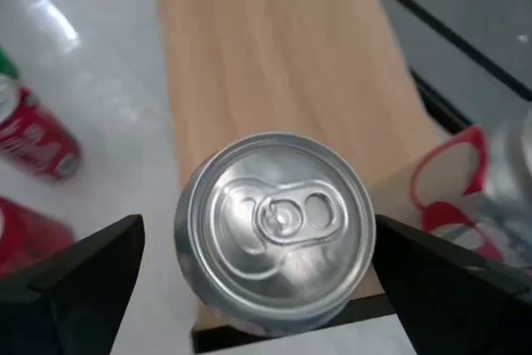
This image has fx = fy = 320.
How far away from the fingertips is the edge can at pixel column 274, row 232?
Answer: The gap is 2.0 centimetres.
